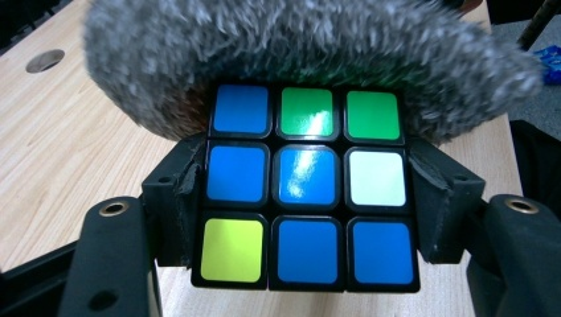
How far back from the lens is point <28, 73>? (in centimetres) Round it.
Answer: Approximately 36 centimetres.
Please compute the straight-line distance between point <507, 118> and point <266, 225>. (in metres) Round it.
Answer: Estimated: 0.24 metres.
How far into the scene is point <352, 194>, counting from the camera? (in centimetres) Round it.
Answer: 8 centimetres or so.
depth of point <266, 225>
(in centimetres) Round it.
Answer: 8 centimetres, roughly.
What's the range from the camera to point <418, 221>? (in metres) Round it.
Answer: Approximately 0.08 metres.
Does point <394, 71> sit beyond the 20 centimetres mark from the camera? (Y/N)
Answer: N
